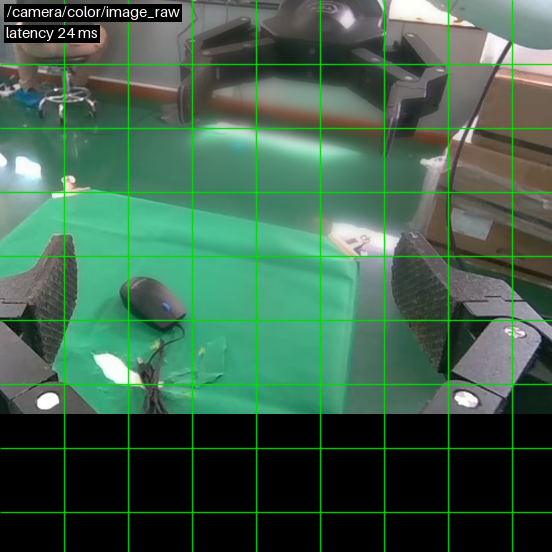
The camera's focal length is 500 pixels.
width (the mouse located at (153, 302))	2.3 inches.
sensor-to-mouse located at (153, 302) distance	26.7 inches.
